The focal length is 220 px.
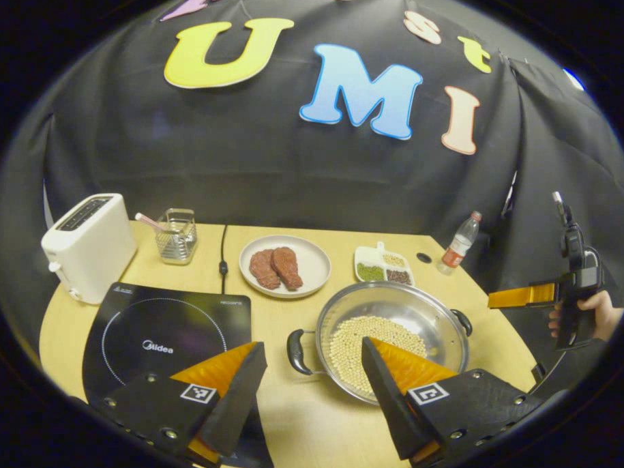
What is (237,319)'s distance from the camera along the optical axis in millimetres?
309

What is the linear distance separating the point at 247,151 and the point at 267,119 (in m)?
0.117

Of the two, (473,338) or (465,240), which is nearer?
(473,338)

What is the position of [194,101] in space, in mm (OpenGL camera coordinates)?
(-319, 409, -424)

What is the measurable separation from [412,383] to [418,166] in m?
0.775

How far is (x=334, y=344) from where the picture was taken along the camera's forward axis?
1.072 ft

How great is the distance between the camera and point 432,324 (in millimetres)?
359

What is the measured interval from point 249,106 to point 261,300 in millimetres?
549

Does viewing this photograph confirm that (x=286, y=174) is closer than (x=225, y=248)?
No

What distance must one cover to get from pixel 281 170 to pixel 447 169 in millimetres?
627

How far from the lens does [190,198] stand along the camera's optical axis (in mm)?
588

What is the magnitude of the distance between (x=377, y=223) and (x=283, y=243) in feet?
1.251

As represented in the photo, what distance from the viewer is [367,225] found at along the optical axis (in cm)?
77.7

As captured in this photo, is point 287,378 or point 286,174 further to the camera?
point 286,174

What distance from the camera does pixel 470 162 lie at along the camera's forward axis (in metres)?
0.689

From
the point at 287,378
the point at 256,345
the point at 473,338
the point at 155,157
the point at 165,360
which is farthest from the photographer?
the point at 155,157

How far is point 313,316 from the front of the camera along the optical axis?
1.305 feet

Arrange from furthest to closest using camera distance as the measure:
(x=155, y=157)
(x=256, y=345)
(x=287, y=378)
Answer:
(x=155, y=157) → (x=287, y=378) → (x=256, y=345)

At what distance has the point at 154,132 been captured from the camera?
17.11 inches

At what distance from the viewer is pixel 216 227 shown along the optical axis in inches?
24.91

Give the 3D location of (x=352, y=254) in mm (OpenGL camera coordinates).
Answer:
(118, -66, -626)

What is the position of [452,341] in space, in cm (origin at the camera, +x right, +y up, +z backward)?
(26.6, -23.0, -30.2)

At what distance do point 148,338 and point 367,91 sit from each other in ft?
2.718
